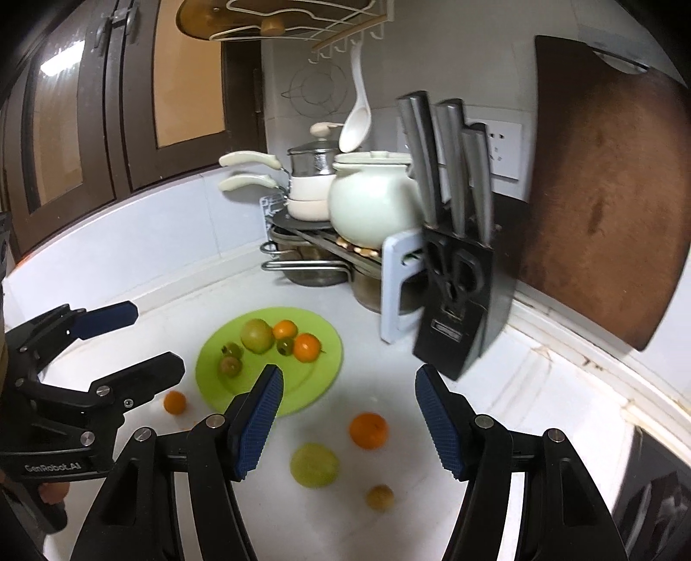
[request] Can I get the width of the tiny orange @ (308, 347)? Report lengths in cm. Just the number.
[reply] 3.8
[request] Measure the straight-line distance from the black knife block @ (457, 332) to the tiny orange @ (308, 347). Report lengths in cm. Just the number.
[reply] 19.2
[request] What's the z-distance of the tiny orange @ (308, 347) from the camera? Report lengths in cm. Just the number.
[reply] 34.7
